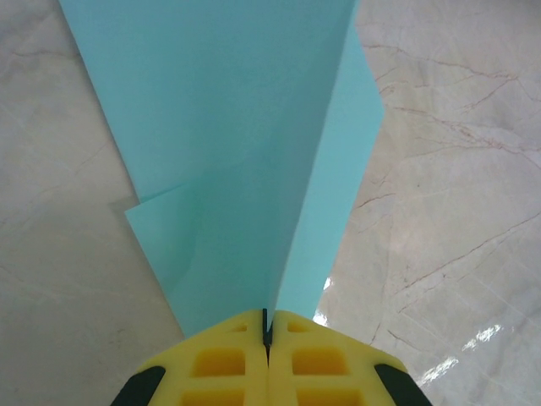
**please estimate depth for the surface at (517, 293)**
16.0 cm

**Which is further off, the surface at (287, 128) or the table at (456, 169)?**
The table at (456, 169)

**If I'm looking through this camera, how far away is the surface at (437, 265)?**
13.9 cm

